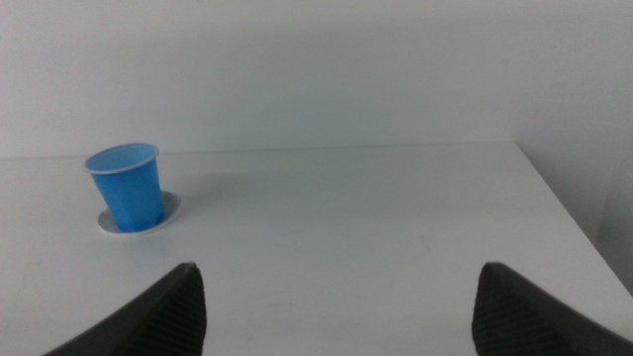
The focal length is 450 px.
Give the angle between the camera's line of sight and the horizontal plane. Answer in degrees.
26°
